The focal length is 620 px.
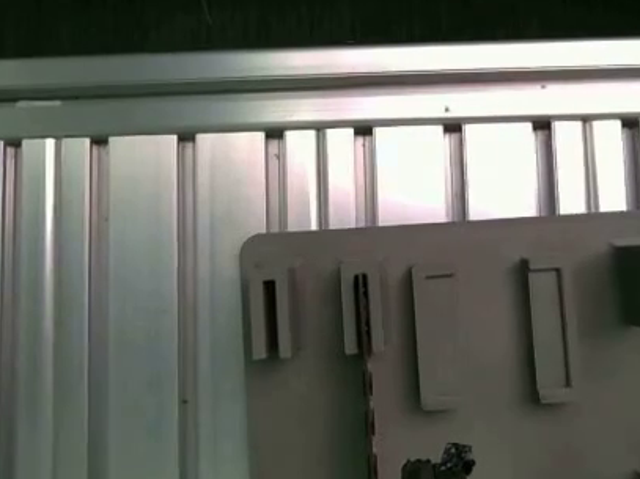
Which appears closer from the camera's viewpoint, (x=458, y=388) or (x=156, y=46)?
(x=458, y=388)

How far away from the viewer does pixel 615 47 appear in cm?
26.0

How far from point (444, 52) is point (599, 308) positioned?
0.423 ft

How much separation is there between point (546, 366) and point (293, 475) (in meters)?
0.114

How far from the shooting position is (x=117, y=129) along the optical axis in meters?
0.279

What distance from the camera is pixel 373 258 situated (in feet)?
0.864

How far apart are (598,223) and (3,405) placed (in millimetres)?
267

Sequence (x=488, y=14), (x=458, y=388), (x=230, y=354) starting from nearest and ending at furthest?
(x=458, y=388) → (x=230, y=354) → (x=488, y=14)

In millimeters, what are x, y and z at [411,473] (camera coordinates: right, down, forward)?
(22, 57, 153)

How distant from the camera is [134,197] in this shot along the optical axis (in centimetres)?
27.8

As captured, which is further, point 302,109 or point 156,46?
point 156,46

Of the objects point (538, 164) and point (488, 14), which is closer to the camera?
point (538, 164)

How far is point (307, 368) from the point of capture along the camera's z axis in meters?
0.267

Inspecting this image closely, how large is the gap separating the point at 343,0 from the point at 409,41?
0.134 m

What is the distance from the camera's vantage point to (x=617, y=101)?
0.857 feet

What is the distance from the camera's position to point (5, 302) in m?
0.283

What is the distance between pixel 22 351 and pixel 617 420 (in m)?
0.256

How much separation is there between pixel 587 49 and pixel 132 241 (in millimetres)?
217

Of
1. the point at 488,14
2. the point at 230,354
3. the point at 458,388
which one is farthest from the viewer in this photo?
the point at 488,14

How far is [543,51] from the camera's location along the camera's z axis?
26.2 centimetres

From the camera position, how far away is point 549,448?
0.848 feet

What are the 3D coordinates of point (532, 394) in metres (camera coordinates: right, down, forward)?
(0.089, 0.065, 0.259)

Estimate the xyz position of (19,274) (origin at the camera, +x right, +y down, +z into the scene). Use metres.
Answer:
(-0.130, 0.015, 0.282)
